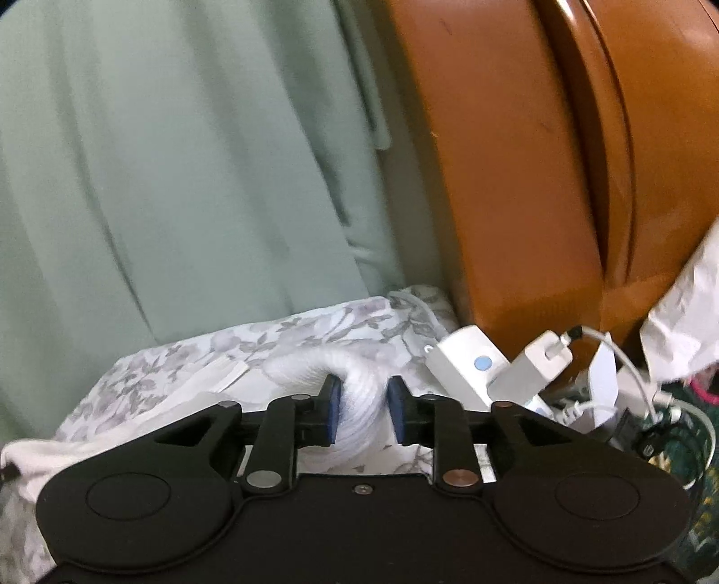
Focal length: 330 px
| depth to the point at (370, 244) (millimetres) | 398 |
| the point at (589, 206) depth (from camera) (millimetres) | 217 |
| dist the point at (589, 206) to the point at (92, 174) (millimetres) | 633 |
| the point at (352, 392) distance from viewpoint (millimetres) | 120 |
| farther from viewpoint the point at (134, 110) vs the point at (456, 117) | point at (134, 110) |
| depth to the point at (164, 180) (millimetres) | 370 |
| the point at (92, 174) z distance from camera (millimetres) | 361 |
